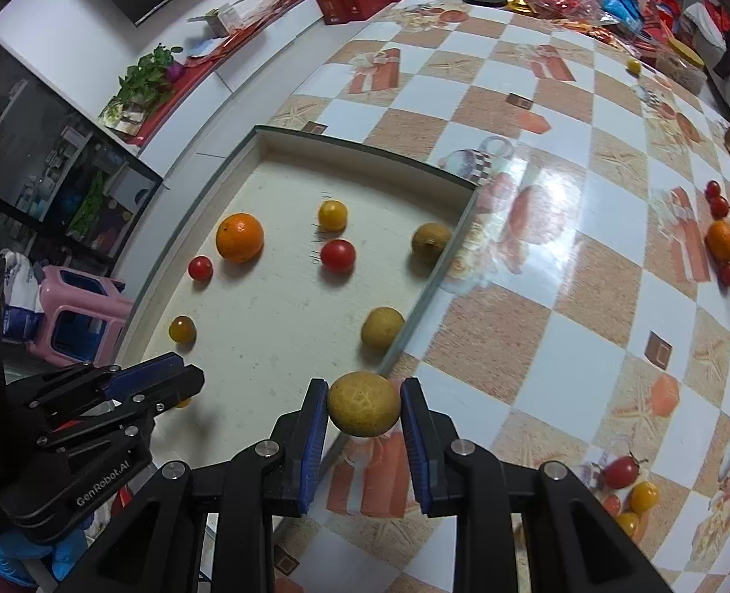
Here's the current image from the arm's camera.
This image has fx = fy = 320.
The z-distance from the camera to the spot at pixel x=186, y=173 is 122.8 cm.
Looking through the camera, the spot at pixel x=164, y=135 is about 106.3 cm away.
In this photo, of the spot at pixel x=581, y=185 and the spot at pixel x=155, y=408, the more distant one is the spot at pixel x=581, y=185.
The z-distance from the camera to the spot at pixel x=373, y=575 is 14.8 cm.
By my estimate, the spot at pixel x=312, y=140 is 23.1 cm from the camera.
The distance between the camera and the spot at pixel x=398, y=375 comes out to 19.0 cm.
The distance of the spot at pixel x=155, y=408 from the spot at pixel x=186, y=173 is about 146.5 cm.
